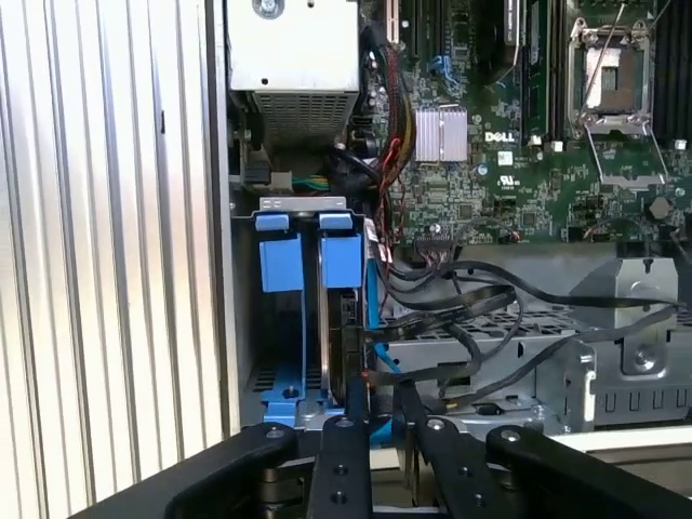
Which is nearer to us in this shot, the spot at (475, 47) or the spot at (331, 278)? The closer one is the spot at (331, 278).
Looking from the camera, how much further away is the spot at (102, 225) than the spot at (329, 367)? By about 11.5 cm.
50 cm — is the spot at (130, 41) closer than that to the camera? yep
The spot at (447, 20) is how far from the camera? The depth is 35.4 cm.
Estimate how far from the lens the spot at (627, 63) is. About 37.6 cm from the camera.
